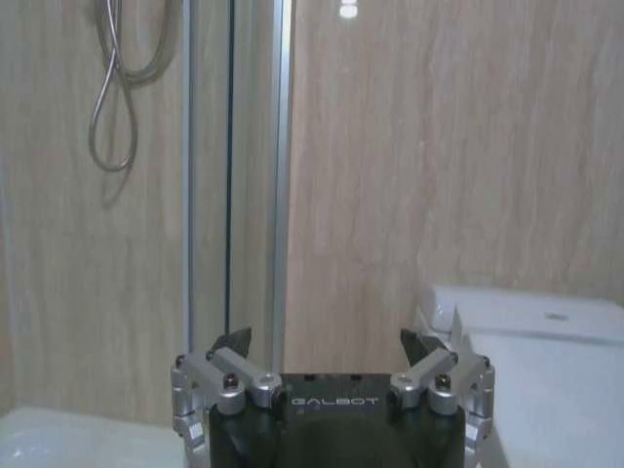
> Now determine: point (564, 322) or point (66, 182), which is farther from the camera?
point (66, 182)
> Tell me if point (97, 204) is farther away than point (204, 134).
yes
> how far apart point (61, 234) and point (398, 214)
[millimeters] Roughly is fine.
981
> how far away is point (398, 214) from the camera in this shot
[millimeters] Roughly is fine.
855
> distance point (114, 238) and point (204, 134)
[millimeters] Roughly is fine.
622
> Estimate how far from the lens point (61, 234) is. [millimeters] Roughly is fine.
928
> Kindly provide the distance between point (564, 322) and point (97, 204). [millimeters] Roughly is fine.
1177
> What distance separates point (114, 238) from the camera, in millimeters? Roughly is fine.
916
